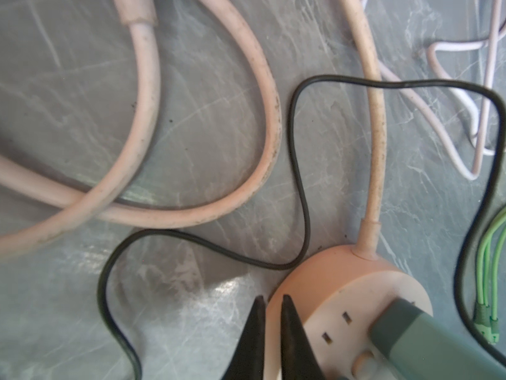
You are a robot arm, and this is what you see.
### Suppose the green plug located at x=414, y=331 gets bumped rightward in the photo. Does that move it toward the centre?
No

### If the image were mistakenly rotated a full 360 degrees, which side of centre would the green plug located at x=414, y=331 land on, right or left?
Right

